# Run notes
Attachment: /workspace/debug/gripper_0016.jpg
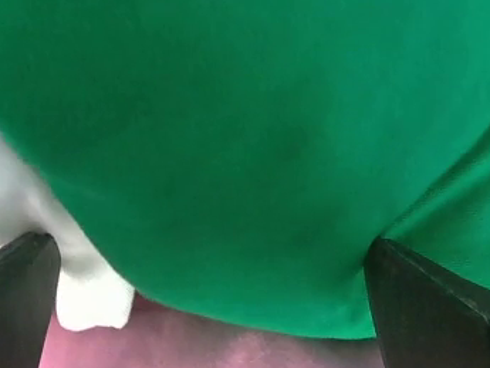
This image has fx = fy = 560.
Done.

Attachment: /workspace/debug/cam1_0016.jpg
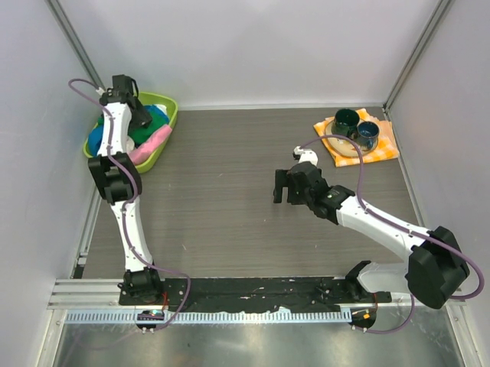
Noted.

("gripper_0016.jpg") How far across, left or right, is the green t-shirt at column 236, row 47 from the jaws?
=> 6 millimeters to the right
